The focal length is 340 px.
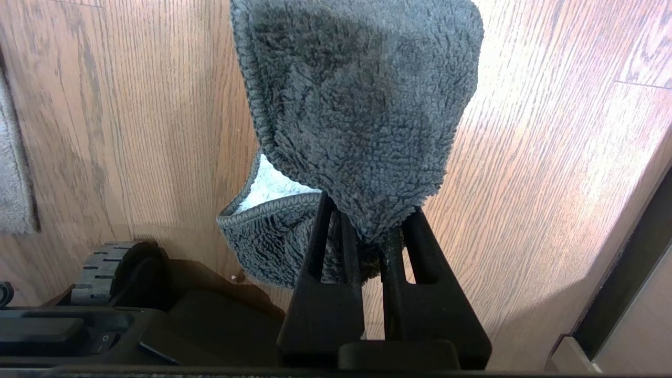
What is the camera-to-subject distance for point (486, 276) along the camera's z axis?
54.5 cm

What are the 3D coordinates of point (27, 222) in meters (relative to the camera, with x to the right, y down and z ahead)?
(-0.470, 0.055, 0.517)

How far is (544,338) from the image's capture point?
1.924 ft

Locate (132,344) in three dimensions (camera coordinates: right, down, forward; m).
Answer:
(-0.200, 0.156, 0.332)

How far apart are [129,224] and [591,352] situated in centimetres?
76.3

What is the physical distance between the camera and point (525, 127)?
445 millimetres

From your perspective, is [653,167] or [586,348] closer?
[653,167]

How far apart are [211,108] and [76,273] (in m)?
0.390

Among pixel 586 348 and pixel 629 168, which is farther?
pixel 586 348

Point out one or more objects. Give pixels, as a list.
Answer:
- cloth [357, 115]

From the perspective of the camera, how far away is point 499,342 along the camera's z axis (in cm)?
59.8

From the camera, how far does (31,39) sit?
422 mm

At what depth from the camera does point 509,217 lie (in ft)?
1.642

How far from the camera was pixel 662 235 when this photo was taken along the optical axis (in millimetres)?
451

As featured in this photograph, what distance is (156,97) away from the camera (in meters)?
0.445

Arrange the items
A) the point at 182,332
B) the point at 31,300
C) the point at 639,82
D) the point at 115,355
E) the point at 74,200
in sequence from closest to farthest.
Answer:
the point at 115,355 → the point at 182,332 → the point at 639,82 → the point at 74,200 → the point at 31,300

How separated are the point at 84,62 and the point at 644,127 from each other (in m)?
0.733

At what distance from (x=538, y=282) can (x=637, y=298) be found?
0.401ft
